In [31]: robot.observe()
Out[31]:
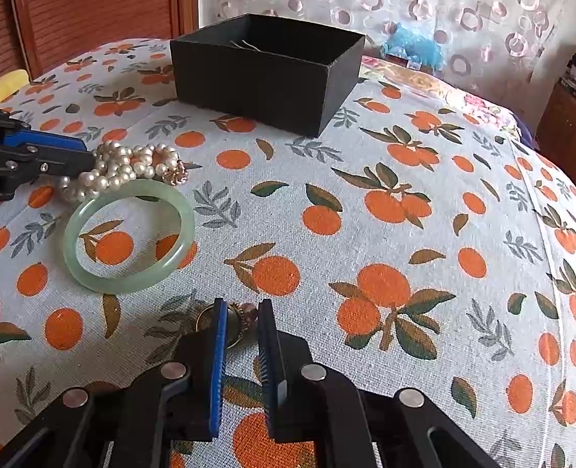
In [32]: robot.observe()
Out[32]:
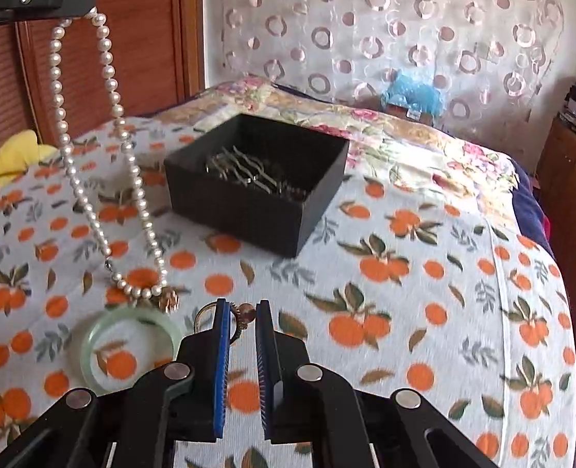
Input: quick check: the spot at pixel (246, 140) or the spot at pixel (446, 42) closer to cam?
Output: The spot at pixel (246, 140) is the nearer one.
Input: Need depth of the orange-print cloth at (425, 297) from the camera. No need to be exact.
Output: About 9 inches from the camera.
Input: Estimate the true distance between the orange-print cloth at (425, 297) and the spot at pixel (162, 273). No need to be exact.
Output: About 8 inches.
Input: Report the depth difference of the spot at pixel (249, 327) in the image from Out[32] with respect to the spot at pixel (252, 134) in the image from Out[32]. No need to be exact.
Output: Roughly -5 inches.
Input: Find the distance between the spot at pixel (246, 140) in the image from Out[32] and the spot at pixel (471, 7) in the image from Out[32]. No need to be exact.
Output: I get 76 inches.
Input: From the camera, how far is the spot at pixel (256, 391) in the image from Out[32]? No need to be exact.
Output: It's about 7 inches away.
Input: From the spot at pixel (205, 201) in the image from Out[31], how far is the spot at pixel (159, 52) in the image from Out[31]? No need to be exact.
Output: Looks like 12 inches.
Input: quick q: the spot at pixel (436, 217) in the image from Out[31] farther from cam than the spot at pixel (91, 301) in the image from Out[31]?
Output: Yep
